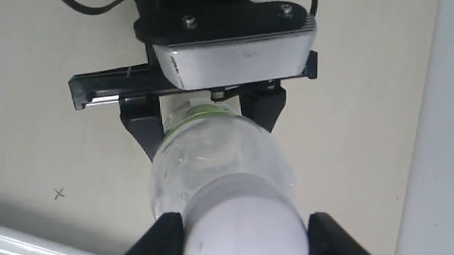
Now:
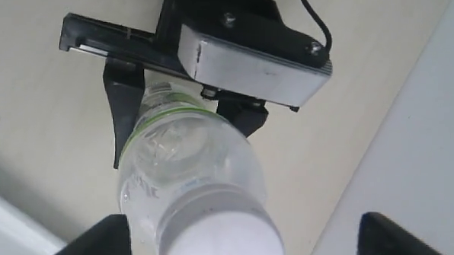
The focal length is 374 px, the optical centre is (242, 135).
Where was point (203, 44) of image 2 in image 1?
[173, 55]
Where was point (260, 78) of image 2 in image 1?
[244, 62]
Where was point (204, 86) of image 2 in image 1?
[211, 90]
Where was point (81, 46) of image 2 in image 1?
[94, 100]
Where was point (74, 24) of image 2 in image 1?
[77, 84]
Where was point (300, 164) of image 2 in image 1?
[356, 126]
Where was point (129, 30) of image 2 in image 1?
[129, 68]
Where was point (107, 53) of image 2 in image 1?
[118, 97]
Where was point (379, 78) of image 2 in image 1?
[409, 6]
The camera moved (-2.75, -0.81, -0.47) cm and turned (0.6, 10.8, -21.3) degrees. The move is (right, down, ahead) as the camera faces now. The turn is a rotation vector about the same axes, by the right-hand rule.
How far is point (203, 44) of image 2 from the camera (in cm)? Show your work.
Same point in image 1: (173, 55)
Lens distortion: small
Without the rotation = (173, 55) rotated by (-0.6, -10.8, 21.3) degrees = (134, 22)
Shift in x = 134 - 203 = -69 px
Pixels from centre = 134 - 242 = -108 px
Depth = (focal length × move right - pixels from centre × move ahead) / shift = (374 × (-2.75) - (-108) × (-0.47)) / (-69) = (-1028.5 - 50.76) / (-69) = -1079.26 / (-69) = 15.6 cm
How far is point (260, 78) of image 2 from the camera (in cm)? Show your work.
Same point in image 1: (244, 62)
Lens distortion: small
Without the rotation = (244, 62) rotated by (-0.6, -10.8, 21.3) degrees = (201, 58)
Shift in x = 201 - 260 = -59 px
Pixels from centre = 201 - 242 = -41 px
Depth = (focal length × move right - pixels from centre × move ahead) / shift = (374 × (-2.75) - (-41) × (-0.47)) / (-59) = (-1028.5 - 19.27) / (-59) = -1047.77 / (-59) = 17.8 cm
